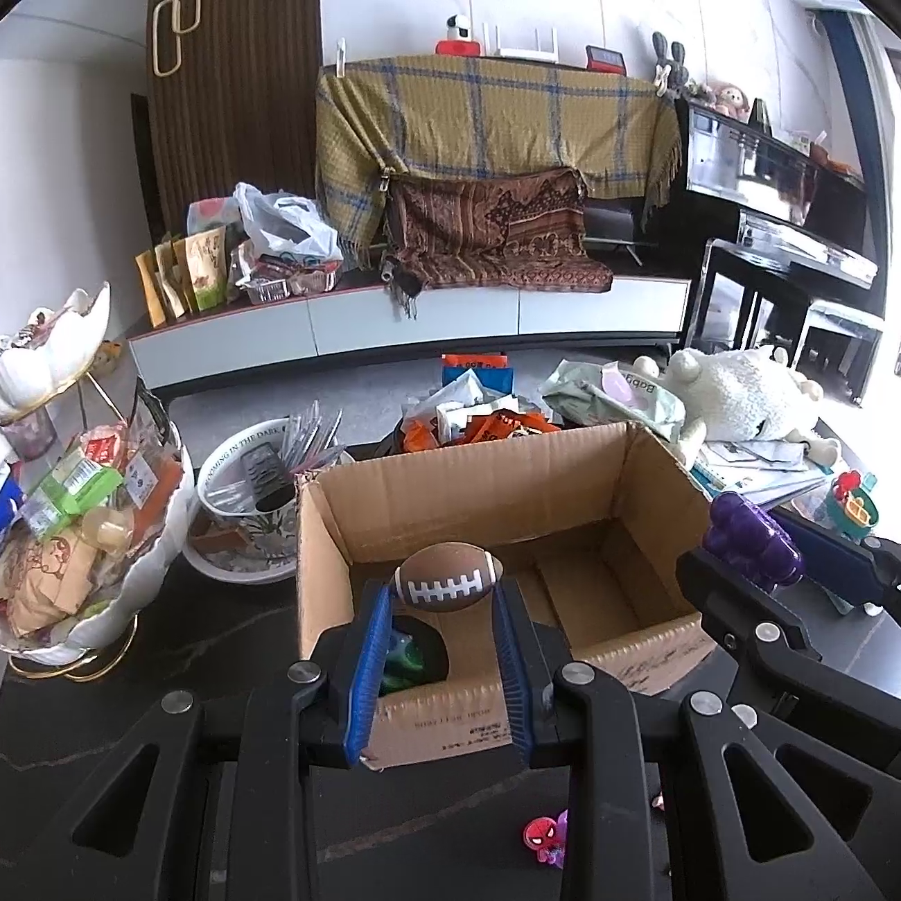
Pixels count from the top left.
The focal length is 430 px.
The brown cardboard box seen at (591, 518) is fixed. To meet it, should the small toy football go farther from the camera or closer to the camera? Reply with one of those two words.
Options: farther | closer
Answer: farther
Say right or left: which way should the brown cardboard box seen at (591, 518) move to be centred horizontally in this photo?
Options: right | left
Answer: left
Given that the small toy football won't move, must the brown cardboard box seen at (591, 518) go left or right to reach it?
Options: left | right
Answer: left
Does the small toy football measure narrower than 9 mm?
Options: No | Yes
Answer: No
